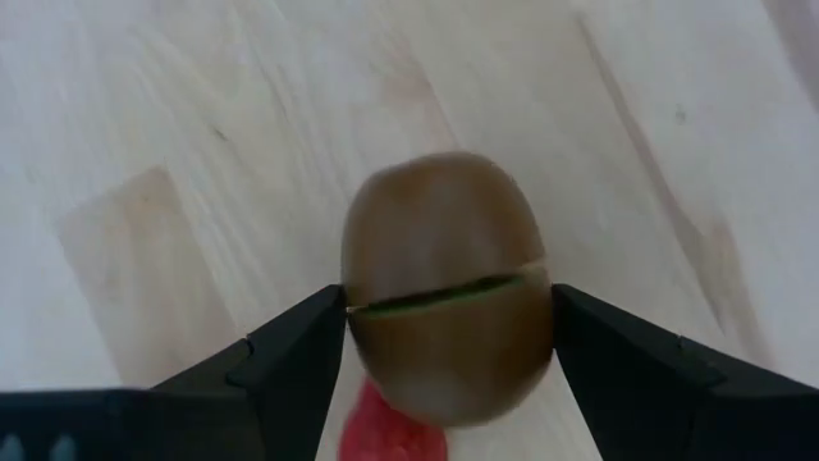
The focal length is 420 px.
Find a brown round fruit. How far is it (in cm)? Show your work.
Pixel: (442, 232)
Edge pixels: (426, 156), (467, 423)
Size in pixels = √((467 - 426)² + (423 - 156)²) = 270 px
Physical size ≈ 6.2 cm
Distance = focal length · physical size / size in pixels = 420 · 6.2 / 270 = 9.6 cm
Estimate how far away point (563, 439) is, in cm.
12.5
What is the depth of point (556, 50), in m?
0.12
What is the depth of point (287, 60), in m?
0.13
